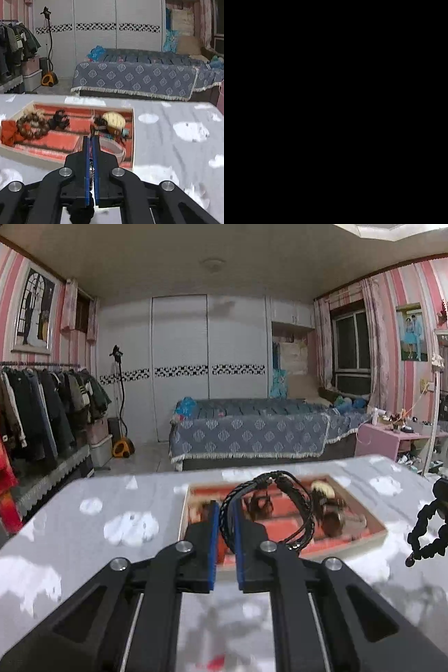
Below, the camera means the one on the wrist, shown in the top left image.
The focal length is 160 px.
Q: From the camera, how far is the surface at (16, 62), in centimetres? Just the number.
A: 197.9
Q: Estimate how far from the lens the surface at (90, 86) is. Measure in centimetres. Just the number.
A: 156.0
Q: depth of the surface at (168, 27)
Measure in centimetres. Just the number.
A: 307.6
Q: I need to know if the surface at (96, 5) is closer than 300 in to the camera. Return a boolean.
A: True
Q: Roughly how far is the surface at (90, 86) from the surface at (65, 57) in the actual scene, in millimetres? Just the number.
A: 2198
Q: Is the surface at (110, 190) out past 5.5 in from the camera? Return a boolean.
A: False
